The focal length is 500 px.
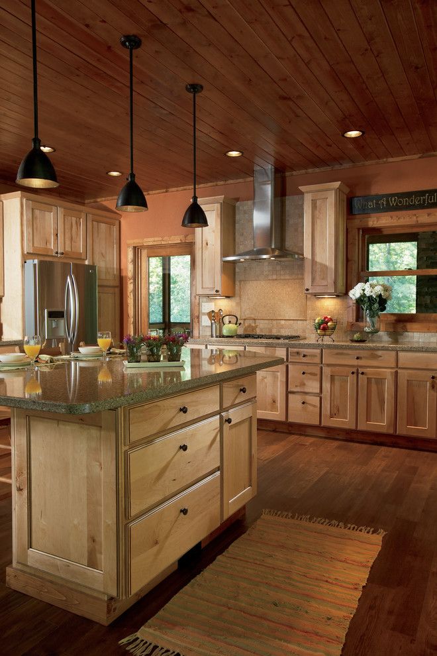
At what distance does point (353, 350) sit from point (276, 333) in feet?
3.95

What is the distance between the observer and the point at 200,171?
18.8 feet

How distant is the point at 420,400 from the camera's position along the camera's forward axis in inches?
177

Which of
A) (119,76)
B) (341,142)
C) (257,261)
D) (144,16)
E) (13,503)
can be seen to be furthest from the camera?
(257,261)

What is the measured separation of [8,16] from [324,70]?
1.92 meters

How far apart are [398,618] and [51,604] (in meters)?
1.43

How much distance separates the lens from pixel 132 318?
6781 millimetres

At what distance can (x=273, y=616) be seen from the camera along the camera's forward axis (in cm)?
202

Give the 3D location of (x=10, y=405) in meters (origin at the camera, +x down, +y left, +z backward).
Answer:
(0.27, 0.73, -1.78)

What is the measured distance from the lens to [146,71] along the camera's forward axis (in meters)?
3.35

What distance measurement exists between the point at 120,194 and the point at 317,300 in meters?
2.97

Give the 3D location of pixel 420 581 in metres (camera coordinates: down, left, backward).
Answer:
(1.16, -0.93, -2.32)

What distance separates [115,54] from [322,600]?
3208 millimetres

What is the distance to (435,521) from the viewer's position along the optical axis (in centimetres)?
299

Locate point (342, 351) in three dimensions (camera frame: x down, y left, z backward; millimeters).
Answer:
(223, -1178, -4789)

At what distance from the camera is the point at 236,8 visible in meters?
2.66

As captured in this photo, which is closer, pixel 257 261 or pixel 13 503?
pixel 13 503

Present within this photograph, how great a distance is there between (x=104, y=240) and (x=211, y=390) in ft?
15.0

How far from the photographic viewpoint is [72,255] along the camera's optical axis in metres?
6.14

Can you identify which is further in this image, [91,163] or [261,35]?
[91,163]

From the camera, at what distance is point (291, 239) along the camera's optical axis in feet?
18.7

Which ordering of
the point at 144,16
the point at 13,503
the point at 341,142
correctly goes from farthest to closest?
the point at 341,142
the point at 144,16
the point at 13,503

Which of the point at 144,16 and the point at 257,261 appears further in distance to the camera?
the point at 257,261
